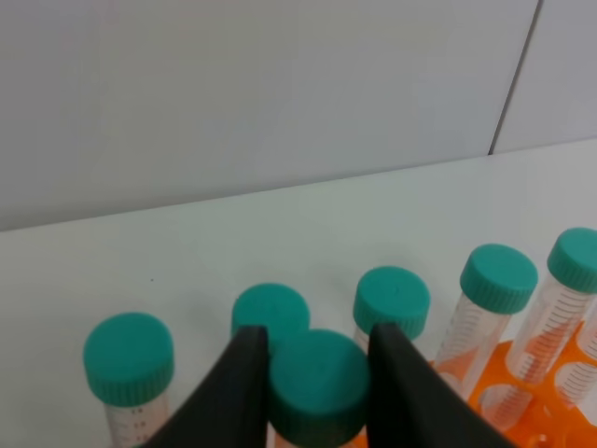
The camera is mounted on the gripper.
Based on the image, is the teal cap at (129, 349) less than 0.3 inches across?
no
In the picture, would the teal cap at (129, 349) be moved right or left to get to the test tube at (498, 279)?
right
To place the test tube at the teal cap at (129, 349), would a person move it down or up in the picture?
down
